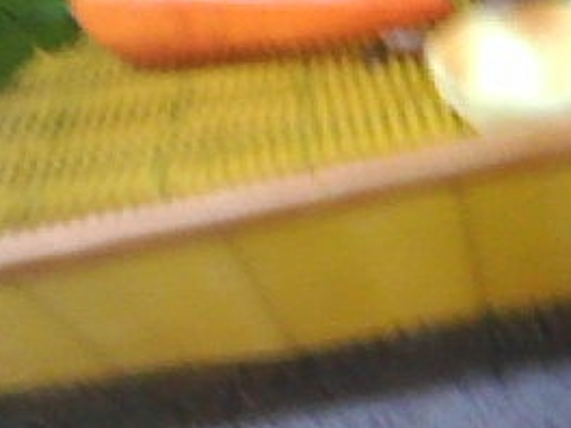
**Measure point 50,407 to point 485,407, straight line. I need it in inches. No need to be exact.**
4 in

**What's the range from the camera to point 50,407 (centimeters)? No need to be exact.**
28 cm

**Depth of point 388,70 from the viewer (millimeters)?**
370 mm

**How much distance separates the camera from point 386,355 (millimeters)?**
257 mm

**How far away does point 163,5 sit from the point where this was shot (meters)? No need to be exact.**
0.39 m

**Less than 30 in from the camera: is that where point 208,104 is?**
yes

